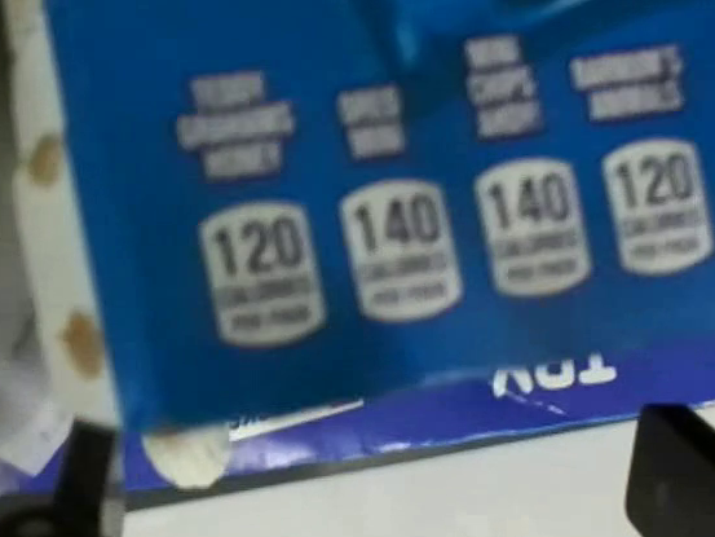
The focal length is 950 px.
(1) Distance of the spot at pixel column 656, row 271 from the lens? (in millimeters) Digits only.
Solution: 105
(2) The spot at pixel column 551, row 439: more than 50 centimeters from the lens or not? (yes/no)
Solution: No
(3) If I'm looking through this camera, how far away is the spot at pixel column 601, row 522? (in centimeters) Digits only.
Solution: 28.5
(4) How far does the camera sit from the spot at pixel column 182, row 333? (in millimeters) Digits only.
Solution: 91
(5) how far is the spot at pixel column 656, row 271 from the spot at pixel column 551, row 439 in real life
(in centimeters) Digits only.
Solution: 19.1
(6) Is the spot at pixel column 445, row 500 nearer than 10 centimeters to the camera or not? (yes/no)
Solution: No
